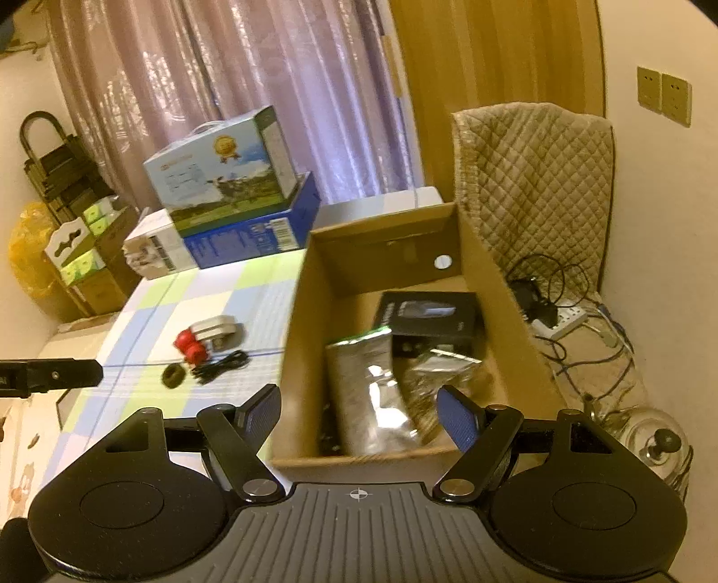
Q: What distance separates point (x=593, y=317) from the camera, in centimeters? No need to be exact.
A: About 72 cm.
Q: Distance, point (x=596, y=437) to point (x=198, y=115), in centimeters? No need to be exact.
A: About 181 cm.
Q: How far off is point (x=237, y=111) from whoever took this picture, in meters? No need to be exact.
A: About 1.32 m.
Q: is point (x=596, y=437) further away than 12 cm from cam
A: No.
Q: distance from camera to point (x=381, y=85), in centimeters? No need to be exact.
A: About 120 cm.
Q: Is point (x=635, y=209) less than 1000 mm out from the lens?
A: Yes.
